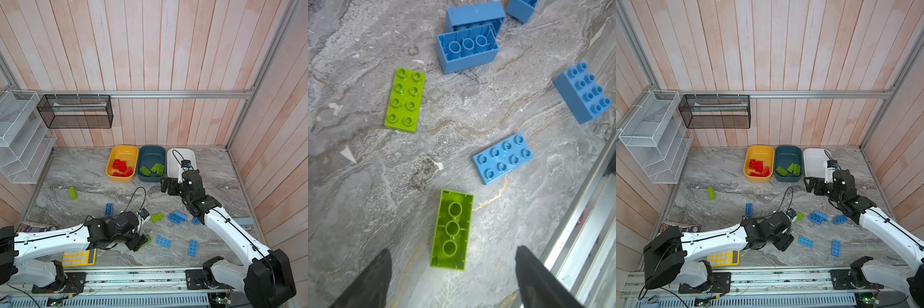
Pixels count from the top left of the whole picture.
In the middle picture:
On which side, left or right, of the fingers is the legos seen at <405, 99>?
Easy: left.

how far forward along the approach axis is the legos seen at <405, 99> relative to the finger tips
It's 128 mm.

